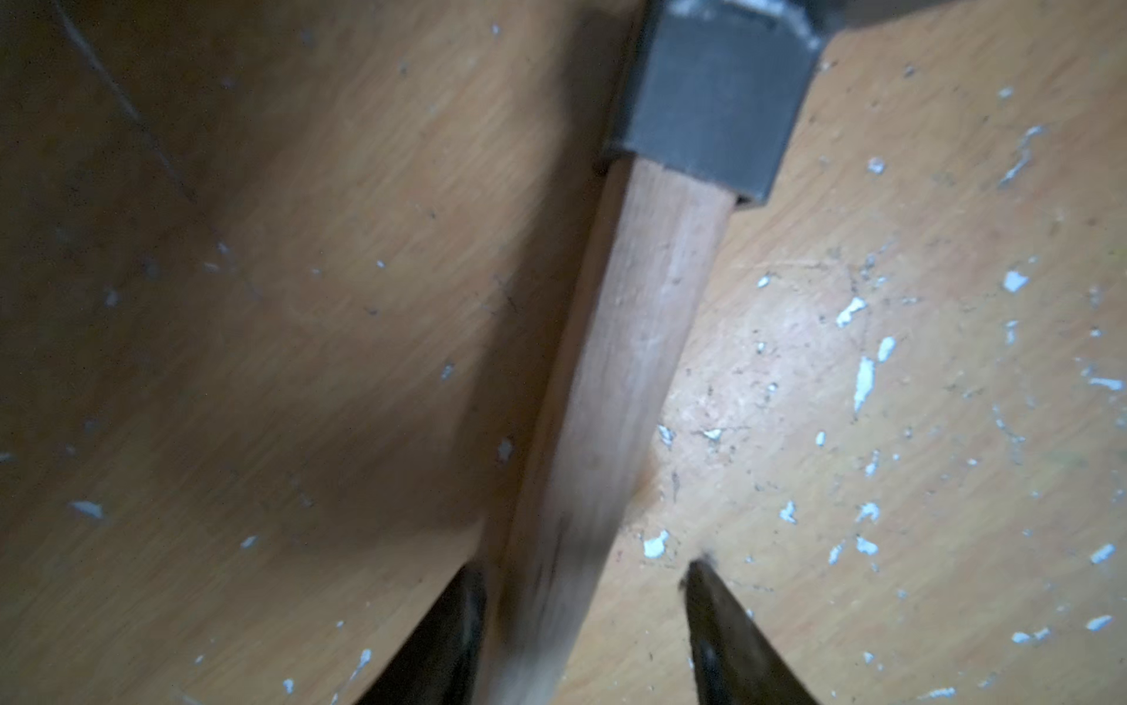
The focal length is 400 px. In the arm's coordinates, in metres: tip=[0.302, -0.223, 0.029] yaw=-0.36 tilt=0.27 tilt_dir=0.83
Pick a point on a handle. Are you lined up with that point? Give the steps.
Handle: at (659, 228)
Spot straight below the gripper: (572, 578)
Offset right in the picture ≈ 0.015 m
Offset up in the picture ≈ 0.075 m
Picture right, in the arm's axes = (cos(yaw), sin(yaw)) = (cos(-0.36), sin(-0.36)) = (0.936, -0.352)
Picture up, in the arm's axes = (-sin(yaw), cos(yaw)) = (0.352, 0.936)
Move = offset right * picture right + offset up * picture up = 0.015 * (0.936, -0.352) + 0.075 * (0.352, 0.936) = (0.040, 0.065) m
Target = tip + move = (0.302, -0.223) + (0.040, 0.065) = (0.342, -0.158) m
Length of the move = sqrt(0.040^2 + 0.065^2) = 0.076 m
Lined up (within 0.02 m)? 0.076 >= 0.02, so no
